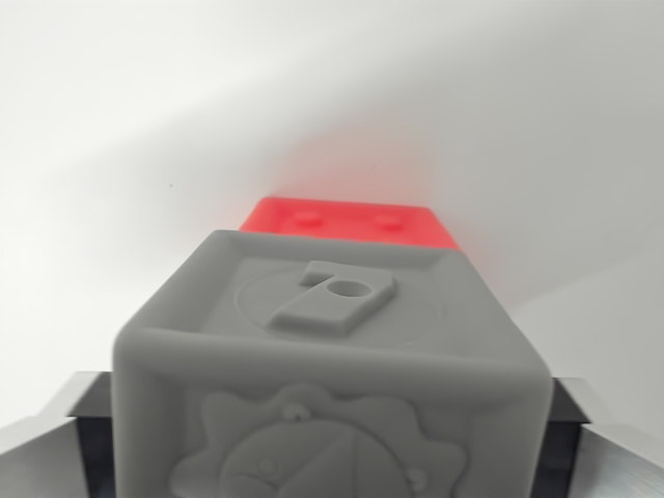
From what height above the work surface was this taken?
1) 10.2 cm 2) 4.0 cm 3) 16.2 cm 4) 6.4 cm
3
